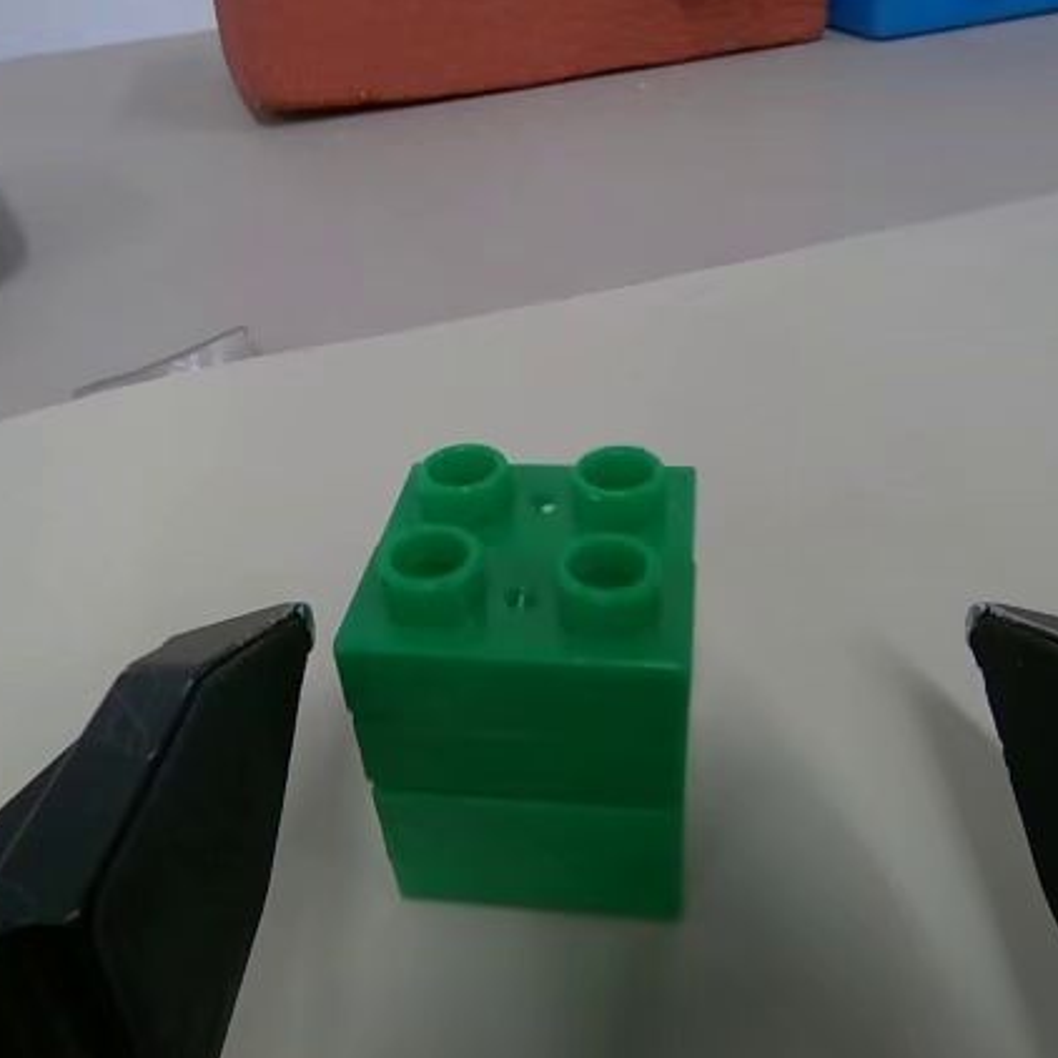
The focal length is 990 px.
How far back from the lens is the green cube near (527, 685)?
about 8.3 centimetres

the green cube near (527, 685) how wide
about 3.0 centimetres

